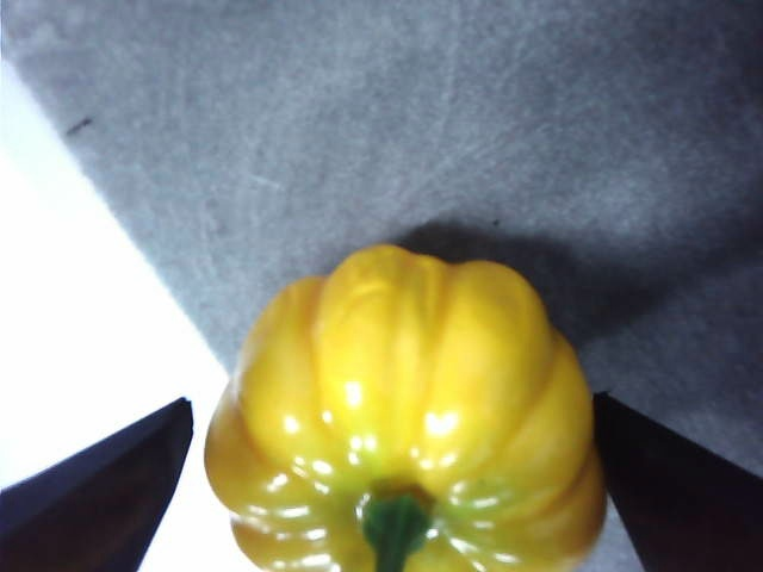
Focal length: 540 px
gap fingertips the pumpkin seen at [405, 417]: 3.5 centimetres
